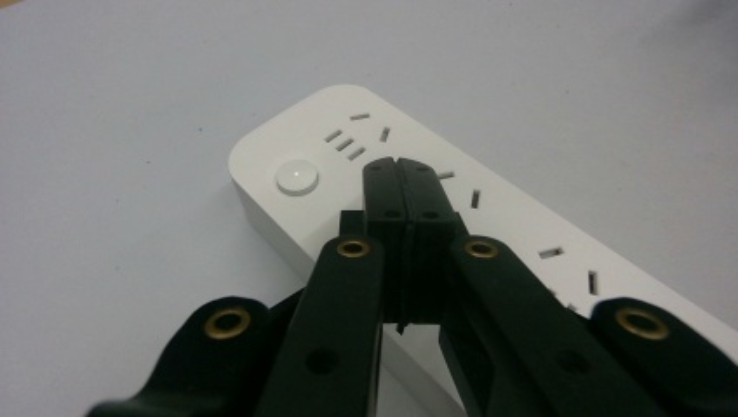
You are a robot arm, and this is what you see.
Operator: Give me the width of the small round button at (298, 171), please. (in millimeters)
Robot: 14 mm.
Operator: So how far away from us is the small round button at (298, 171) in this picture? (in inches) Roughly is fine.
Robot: 5 in.
